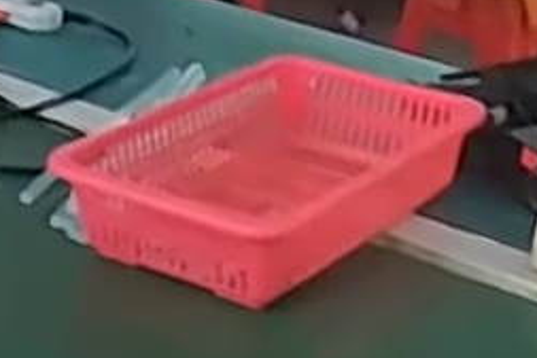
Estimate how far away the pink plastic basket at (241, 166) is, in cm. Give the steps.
Endpoints: (101, 257), (474, 99)
Real size ~ 25.4 cm
Size in pixels = sqrt((474 - 101)**2 + (257 - 99)**2) = 405 px
Focal length ~ 1460 px
Distance from the camera = focal length * real size / size in pixels = 1460 * 25.4 / 405 = 91.6 cm
